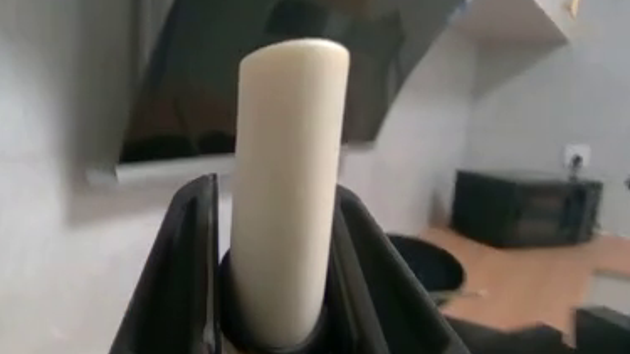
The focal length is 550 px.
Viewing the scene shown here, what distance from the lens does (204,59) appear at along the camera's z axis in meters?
0.648

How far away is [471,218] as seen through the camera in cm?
180.0

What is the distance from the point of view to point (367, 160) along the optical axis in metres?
1.373

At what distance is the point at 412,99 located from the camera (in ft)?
5.123

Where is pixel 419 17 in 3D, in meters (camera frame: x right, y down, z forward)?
(0.169, -0.267, 0.993)

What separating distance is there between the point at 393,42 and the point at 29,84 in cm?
60.3

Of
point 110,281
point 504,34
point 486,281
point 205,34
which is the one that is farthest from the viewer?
point 504,34

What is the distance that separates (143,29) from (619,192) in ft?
5.420

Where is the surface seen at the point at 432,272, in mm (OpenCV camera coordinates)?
(220, 186, 1092)

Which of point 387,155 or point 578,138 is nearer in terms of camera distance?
point 387,155

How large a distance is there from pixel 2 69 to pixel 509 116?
1747 mm

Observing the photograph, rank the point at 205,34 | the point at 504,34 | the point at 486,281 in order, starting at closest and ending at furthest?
1. the point at 205,34
2. the point at 486,281
3. the point at 504,34

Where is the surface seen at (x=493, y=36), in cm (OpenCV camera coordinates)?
(53.9, -43.3, 185.7)

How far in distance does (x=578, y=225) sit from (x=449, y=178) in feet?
1.356

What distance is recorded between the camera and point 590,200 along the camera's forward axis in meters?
1.769

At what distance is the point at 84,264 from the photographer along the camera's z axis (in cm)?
76.2

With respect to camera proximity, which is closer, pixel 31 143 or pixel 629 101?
pixel 31 143

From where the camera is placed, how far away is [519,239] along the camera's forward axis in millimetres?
1719

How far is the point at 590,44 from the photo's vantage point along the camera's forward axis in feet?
6.180

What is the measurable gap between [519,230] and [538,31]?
1.896 ft

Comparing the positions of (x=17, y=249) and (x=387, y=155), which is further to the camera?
(x=387, y=155)

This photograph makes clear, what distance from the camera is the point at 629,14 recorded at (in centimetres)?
182.7

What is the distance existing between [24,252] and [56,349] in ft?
0.561
